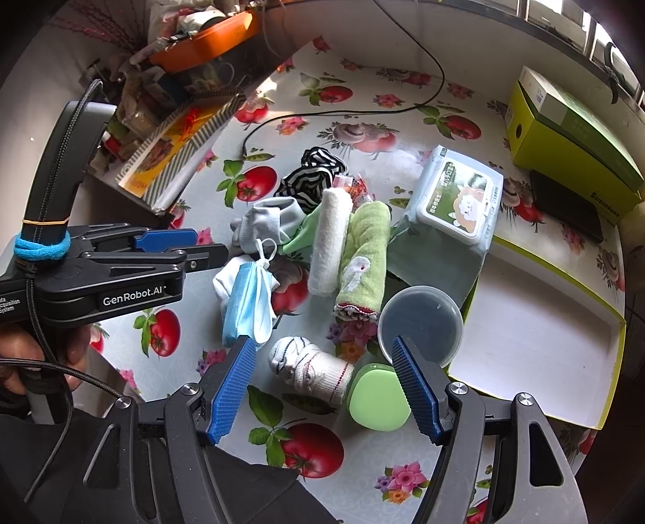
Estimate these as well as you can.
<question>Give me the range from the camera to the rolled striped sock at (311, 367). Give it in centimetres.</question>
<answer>20.1 cm</answer>
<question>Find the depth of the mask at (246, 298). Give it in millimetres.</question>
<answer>220 mm</answer>
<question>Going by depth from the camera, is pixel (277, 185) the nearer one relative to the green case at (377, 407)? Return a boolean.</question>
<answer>false</answer>
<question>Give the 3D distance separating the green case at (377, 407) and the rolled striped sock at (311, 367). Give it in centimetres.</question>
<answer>6.7 cm</answer>
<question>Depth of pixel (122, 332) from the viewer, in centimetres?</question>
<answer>30.2 cm</answer>
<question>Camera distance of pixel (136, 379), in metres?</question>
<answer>0.272 m</answer>
